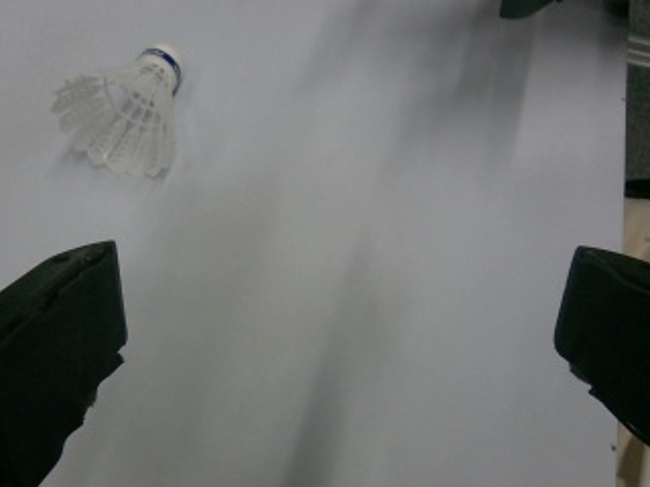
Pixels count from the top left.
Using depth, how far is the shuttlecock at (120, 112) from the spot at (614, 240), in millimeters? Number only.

284

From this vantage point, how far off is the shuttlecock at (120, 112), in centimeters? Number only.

25.4

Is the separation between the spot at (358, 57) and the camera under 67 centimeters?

Yep.

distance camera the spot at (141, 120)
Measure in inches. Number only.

10.1

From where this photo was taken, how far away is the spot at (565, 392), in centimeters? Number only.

21.0

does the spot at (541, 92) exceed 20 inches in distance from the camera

Nope.

